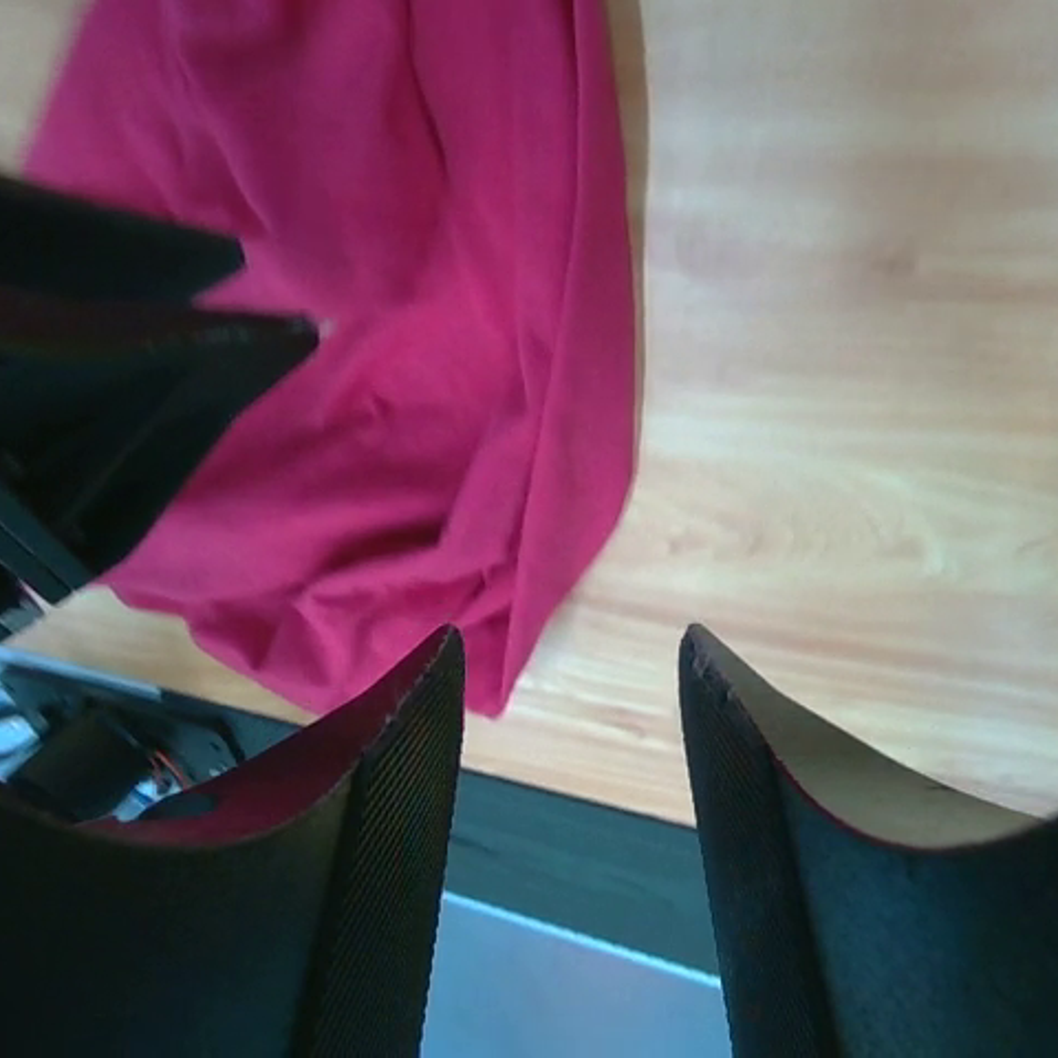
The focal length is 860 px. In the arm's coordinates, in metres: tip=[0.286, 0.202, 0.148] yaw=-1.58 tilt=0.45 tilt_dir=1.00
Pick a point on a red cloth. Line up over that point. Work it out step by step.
Red cloth: at (408, 159)
Spot straight below the gripper: (748, 349)
Gap right in the picture ≈ -0.100 m
Gap up in the picture ≈ 0.046 m
Picture right, in the arm's axes = (cos(yaw), sin(yaw)) = (cos(-1.58), sin(-1.58)) = (-0.009, -1.000)
Picture up, in the arm's axes = (-sin(yaw), cos(yaw)) = (1.000, -0.009)
Move = gap right × picture right + gap up × picture up = -0.100 × (-0.009, -1.000) + 0.046 × (1.000, -0.009) = (0.047, 0.100) m
New position = tip + move = (0.286, 0.202) + (0.047, 0.100) = (0.333, 0.302) m
Distance to move = √(0.047² + 0.100²) = 0.110 m
Already lined up (within 0.02 m)? 0.110 ≥ 0.02, so no
